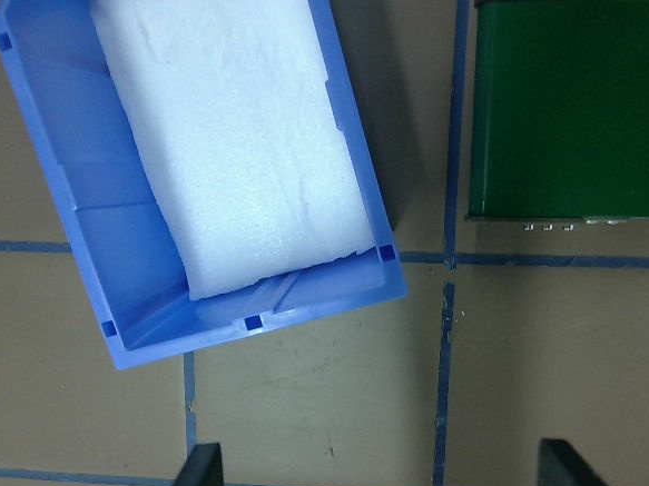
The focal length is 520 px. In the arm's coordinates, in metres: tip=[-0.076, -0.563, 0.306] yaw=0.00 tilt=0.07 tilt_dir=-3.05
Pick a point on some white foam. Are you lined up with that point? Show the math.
White foam: pixel (219, 78)
Going straight down, the gripper lands at: (374, 291)
Error right in the picture ≈ -0.121 m
Error up in the picture ≈ 0.181 m
Picture right, in the arm's axes = (cos(yaw), sin(yaw)) = (cos(0.00), sin(0.00)) = (1.000, 0.000)
Picture up, in the arm's axes = (-sin(yaw), cos(yaw)) = (0.000, 1.000)
Move = error right × picture right + error up × picture up = -0.121 × (1.000, 0.000) + 0.181 × (0.000, 1.000) = (-0.121, 0.181) m
Goal = tip + move = (-0.076, -0.563) + (-0.121, 0.181) = (-0.197, -0.382) m
Distance to move = √((-0.121)² + 0.181²) = 0.218 m
Lined up (within 0.02 m)? 0.218 ≥ 0.02, so no
